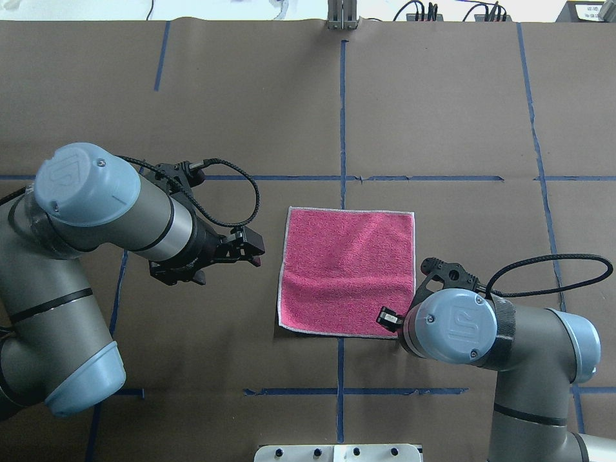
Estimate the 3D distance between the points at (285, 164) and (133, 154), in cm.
30.8
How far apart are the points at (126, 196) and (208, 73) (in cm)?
65.4
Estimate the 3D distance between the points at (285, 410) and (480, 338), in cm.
42.0
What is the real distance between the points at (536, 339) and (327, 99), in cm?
68.2
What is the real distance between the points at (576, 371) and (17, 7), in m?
1.513
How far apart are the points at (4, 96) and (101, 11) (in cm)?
38.0
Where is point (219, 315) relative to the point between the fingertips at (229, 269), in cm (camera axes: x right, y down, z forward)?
-4.6, 8.9, 10.1
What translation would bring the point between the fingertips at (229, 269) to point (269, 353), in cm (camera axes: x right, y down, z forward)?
4.5, 15.1, 8.2
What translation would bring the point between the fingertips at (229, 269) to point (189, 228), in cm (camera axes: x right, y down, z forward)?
0.2, -6.1, -17.7
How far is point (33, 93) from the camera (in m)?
0.963
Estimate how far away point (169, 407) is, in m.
0.743
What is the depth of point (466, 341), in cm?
45.1
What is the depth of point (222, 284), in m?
0.821
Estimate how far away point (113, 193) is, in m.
0.406
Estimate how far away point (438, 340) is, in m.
0.452
